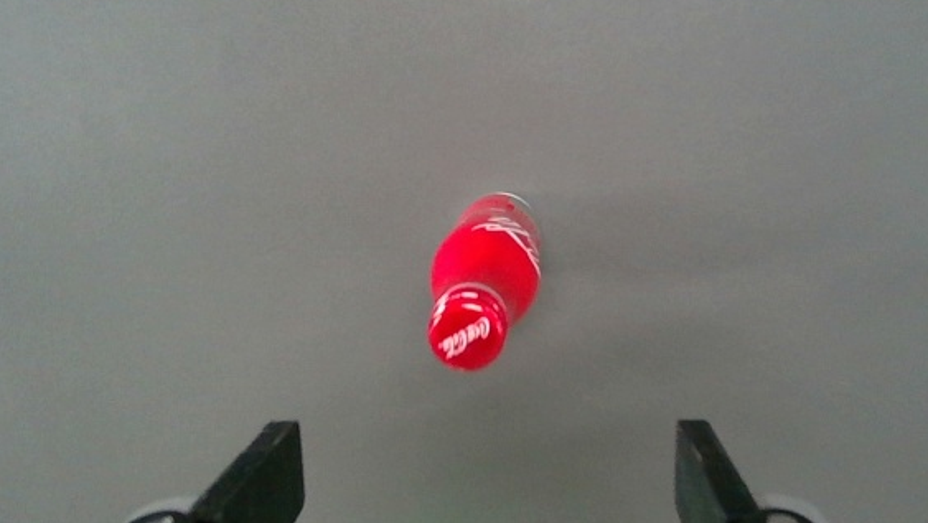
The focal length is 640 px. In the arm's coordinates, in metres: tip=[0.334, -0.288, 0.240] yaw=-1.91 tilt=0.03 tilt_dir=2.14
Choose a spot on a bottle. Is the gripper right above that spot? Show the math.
Bottle: pixel (487, 263)
Going straight down, the gripper lands at: (499, 333)
Error right in the image ~ -0.008 m
Error up in the image ~ 0.016 m
Image right, in the arm's axes = (cos(yaw), sin(yaw)) = (cos(-1.91), sin(-1.91)) = (-0.333, -0.943)
Image up, in the arm's axes = (-sin(yaw), cos(yaw)) = (0.943, -0.333)
Move = error right * image right + error up * image up = -0.008 * (-0.333, -0.943) + 0.016 * (0.943, -0.333) = (0.018, 0.002) m
New position = tip + move = (0.334, -0.288) + (0.018, 0.002) = (0.352, -0.286) m
Length of the move = sqrt(0.018**2 + 0.002**2) = 0.018 m
Lined up (within 0.02 m)? 0.018 < 0.02, so yes
